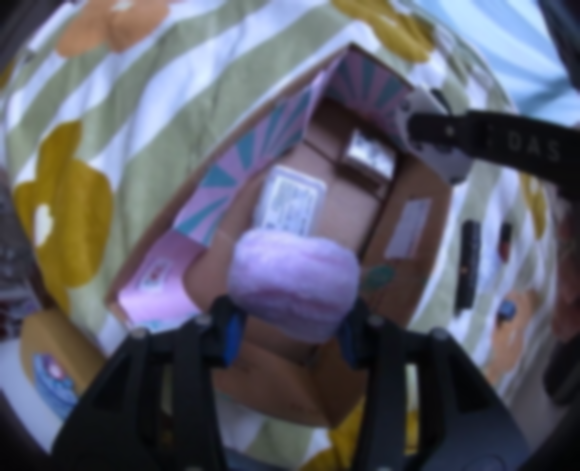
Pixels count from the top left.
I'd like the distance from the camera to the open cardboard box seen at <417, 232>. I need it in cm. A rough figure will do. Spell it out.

eighteen centimetres

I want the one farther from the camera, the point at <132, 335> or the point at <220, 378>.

the point at <220, 378>

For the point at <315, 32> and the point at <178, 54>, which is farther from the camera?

the point at <315, 32>

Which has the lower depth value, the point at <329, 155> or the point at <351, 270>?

the point at <351, 270>

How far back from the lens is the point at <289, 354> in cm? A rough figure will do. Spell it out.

twenty centimetres

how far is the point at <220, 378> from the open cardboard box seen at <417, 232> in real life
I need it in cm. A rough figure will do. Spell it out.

nineteen centimetres

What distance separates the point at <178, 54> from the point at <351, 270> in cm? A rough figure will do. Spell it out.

thirty-three centimetres

